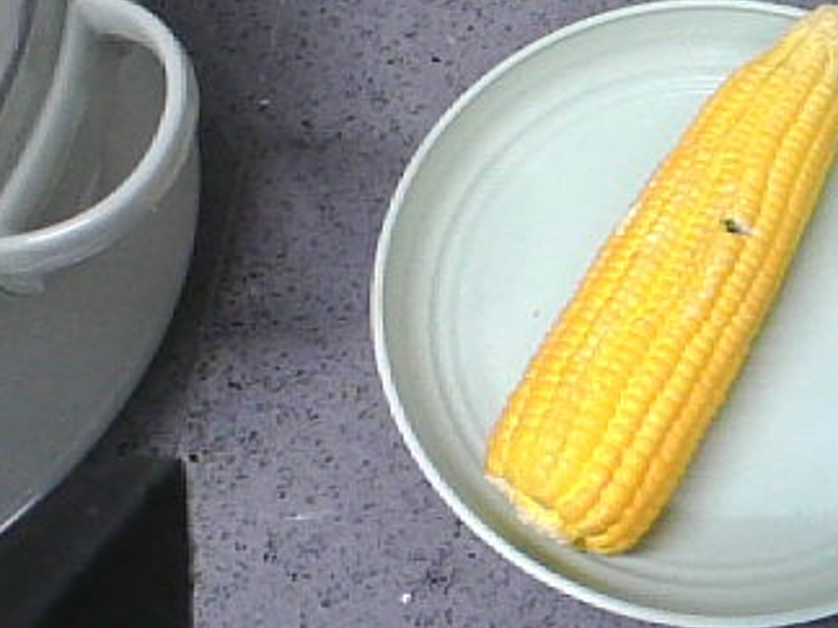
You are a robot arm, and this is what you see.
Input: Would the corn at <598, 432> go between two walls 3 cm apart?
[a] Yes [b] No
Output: [b]
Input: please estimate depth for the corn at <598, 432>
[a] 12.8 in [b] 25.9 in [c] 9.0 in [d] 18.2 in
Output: [a]
